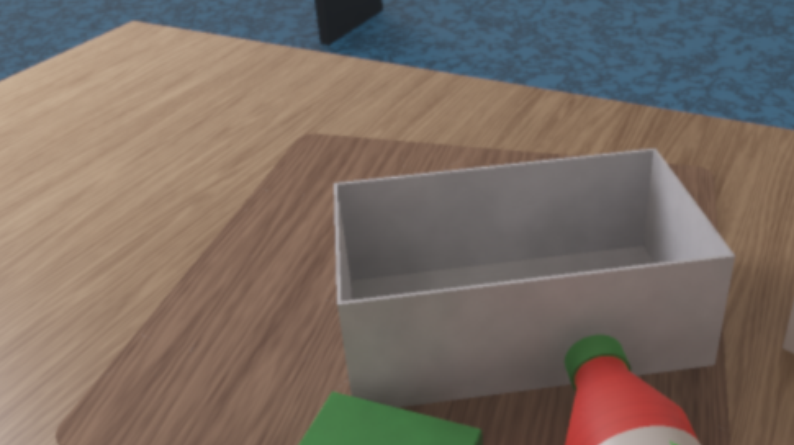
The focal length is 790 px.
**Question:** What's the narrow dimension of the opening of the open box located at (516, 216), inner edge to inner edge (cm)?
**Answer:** 10.5 cm

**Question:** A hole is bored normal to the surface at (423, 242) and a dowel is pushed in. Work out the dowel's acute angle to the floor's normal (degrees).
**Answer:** 90°

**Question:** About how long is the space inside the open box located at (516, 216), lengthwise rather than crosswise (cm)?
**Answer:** 19.1 cm

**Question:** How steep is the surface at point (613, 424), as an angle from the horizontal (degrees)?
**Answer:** 25°

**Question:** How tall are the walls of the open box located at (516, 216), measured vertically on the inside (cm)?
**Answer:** 7.2 cm

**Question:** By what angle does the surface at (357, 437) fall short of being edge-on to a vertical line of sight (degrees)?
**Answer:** 90°

